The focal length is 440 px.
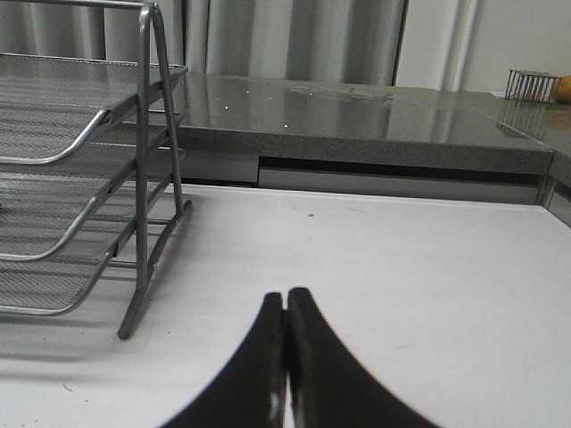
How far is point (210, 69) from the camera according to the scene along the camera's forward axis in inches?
48.57

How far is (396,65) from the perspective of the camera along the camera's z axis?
1.225 meters

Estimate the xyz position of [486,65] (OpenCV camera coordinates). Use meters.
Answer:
(0.553, -0.375, 1.201)

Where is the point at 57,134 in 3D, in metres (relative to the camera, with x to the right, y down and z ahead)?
(-0.184, -0.057, 0.362)

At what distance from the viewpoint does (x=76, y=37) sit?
122.3 centimetres

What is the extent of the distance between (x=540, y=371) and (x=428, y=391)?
0.355ft

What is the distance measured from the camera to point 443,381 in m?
0.361

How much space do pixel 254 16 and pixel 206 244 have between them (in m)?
0.891

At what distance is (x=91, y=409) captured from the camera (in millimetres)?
313

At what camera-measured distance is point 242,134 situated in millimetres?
672

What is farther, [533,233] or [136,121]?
[533,233]

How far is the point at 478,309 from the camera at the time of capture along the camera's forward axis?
0.452 metres

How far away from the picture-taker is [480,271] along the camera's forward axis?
0.522 metres

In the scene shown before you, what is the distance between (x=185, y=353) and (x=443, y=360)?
221 millimetres

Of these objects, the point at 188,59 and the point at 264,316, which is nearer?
the point at 264,316

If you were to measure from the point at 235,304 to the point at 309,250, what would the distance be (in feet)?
0.458

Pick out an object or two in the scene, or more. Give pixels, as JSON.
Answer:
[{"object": "rack", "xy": [79, 178]}]

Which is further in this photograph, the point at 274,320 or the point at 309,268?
the point at 309,268
